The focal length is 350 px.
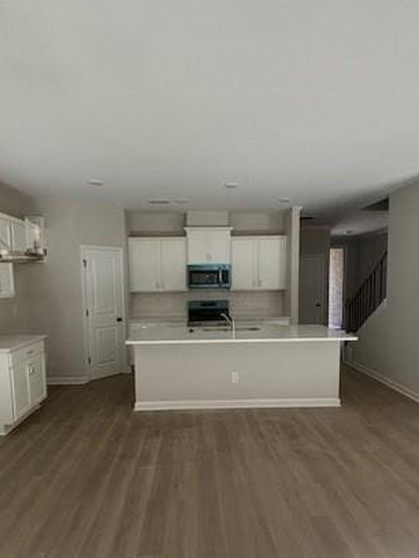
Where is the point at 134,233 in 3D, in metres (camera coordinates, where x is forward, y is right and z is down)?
(6.27, -1.33, -0.76)

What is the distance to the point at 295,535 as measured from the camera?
194 cm

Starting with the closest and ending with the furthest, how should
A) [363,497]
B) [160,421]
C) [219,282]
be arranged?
[363,497]
[160,421]
[219,282]

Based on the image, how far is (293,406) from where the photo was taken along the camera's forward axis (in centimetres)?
413

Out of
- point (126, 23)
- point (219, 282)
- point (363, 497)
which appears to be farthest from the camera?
point (219, 282)

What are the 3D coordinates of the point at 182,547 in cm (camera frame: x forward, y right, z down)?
(183, -16, 156)

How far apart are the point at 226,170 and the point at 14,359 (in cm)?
306

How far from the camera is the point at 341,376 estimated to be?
548cm

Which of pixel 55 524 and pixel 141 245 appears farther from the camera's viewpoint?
pixel 141 245

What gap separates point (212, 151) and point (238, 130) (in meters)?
0.50

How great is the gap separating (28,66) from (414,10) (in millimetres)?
1937

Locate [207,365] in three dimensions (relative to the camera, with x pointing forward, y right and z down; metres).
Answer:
(4.15, -0.03, 1.10)

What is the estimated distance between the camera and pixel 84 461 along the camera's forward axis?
2.86m

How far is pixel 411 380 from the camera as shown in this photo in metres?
4.48

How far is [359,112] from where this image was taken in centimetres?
269

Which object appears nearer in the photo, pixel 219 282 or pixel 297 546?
pixel 297 546

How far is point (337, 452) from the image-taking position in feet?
9.83

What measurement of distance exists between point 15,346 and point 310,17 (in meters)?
3.62

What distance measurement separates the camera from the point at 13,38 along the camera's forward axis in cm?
181

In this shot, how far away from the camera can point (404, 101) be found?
2.53 metres

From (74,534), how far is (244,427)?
198 cm

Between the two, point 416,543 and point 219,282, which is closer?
point 416,543

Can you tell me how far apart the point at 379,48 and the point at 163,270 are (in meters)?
4.58
